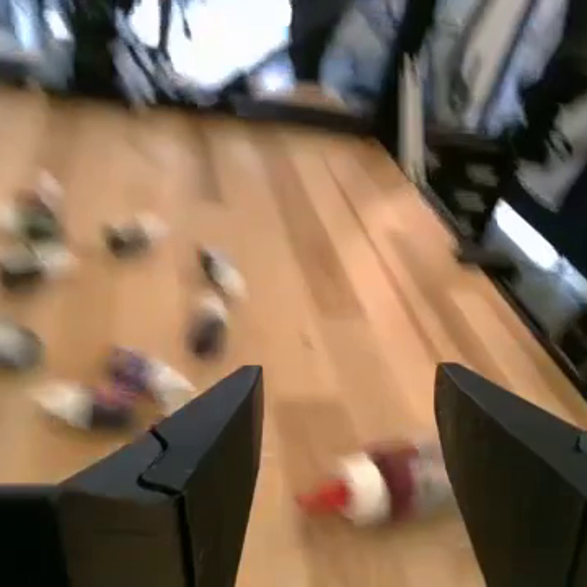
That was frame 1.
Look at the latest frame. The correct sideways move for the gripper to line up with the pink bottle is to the right.
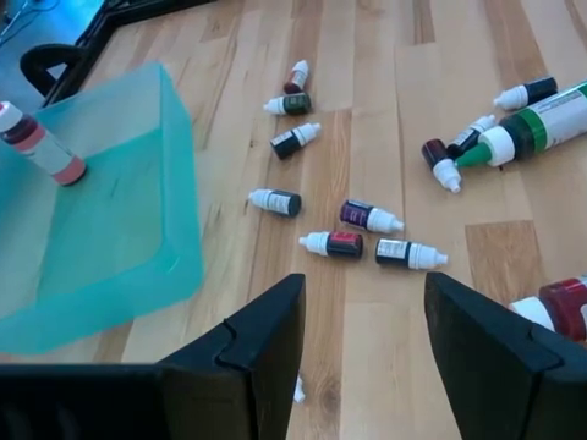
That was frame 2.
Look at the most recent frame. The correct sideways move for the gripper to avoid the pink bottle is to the right.
